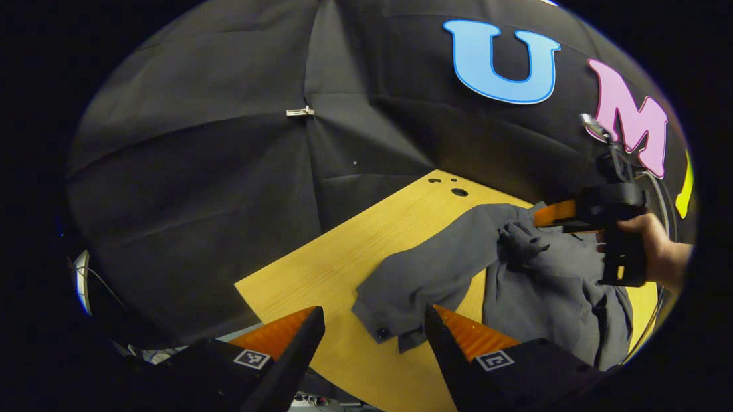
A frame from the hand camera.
viewer distance to pixel column 385, row 181 (cm) ... 84.4
depth at pixel column 411, row 92 (cm) ... 60.1
pixel column 331, row 112 ↔ pixel column 530, row 274 distance (cm) ... 76.3
